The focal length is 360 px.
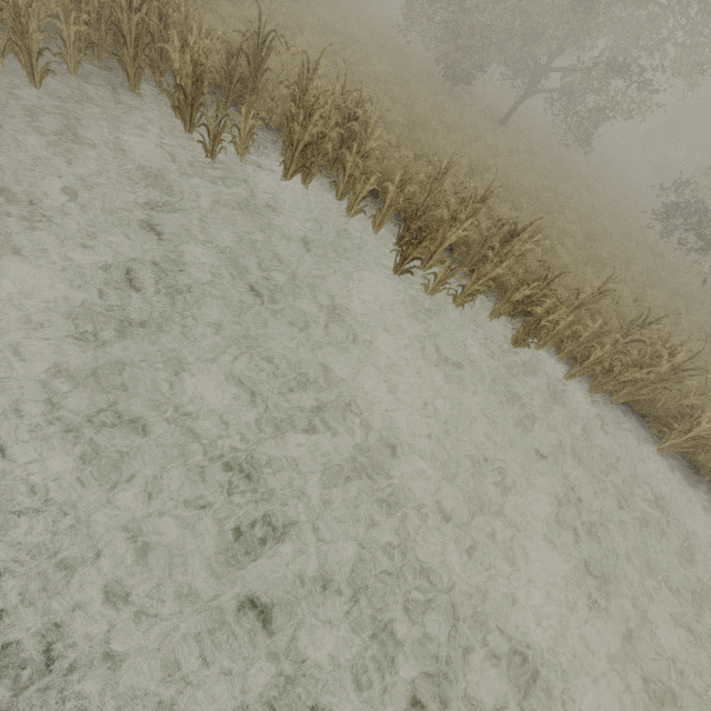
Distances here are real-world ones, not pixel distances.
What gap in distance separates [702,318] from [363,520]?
60.8 ft

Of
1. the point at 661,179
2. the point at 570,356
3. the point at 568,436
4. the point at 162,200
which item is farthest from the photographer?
the point at 661,179

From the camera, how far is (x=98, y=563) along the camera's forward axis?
306cm

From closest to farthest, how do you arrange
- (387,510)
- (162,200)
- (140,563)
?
1. (140,563)
2. (387,510)
3. (162,200)

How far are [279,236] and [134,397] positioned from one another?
3.99 metres

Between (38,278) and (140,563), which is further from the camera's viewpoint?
(38,278)

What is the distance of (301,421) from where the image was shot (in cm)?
479

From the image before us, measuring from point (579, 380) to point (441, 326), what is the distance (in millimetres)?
3748

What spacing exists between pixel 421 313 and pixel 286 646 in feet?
18.8

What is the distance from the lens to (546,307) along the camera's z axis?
6922 mm

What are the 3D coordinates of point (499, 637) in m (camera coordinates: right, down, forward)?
(1.75, 3.43, 4.33)

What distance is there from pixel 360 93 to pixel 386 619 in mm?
9112

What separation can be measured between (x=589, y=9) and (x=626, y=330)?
17582 millimetres

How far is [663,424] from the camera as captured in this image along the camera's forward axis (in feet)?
27.7

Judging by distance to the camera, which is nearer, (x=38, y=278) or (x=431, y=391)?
(x=38, y=278)

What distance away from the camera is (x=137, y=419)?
12.6 ft

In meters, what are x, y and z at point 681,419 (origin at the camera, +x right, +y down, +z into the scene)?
(7.53, 1.48, 8.21)

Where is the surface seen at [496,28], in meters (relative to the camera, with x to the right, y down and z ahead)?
(6.99, -16.28, 17.69)

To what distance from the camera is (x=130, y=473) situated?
3.55 meters

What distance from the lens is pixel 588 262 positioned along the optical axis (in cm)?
1302

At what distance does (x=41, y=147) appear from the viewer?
532 cm

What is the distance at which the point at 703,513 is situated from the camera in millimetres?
7379

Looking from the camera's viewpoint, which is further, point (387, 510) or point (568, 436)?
point (568, 436)
